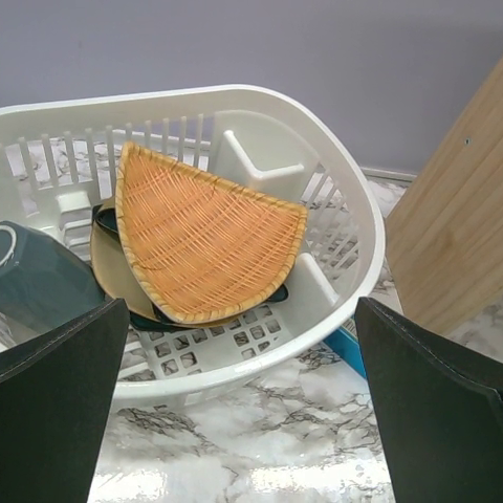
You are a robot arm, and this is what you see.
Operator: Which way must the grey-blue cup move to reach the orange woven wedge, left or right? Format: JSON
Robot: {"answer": "right"}
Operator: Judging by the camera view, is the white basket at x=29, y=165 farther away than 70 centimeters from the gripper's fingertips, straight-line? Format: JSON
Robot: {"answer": false}
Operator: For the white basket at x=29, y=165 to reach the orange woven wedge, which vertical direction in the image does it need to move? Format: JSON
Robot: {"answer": "down"}
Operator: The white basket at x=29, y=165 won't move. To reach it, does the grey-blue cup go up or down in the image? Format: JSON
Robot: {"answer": "up"}
